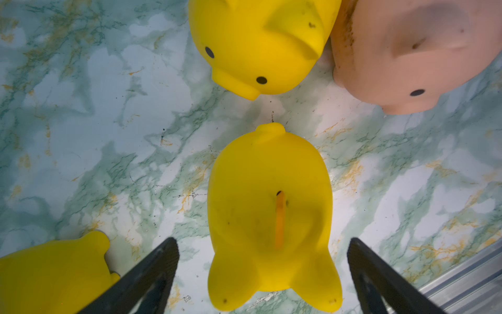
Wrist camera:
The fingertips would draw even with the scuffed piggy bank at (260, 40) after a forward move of 1.9 inches.
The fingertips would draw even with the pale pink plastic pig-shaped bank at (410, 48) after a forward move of 1.9 inches.
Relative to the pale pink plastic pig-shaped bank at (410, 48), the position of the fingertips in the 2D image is lower.
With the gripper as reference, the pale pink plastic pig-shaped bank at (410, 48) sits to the right.
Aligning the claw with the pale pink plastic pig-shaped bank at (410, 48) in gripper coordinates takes 3.3 inches right and 3.5 inches up.
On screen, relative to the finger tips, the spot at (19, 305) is lower.
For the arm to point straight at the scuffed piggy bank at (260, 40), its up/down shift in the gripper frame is 3.7 inches up.
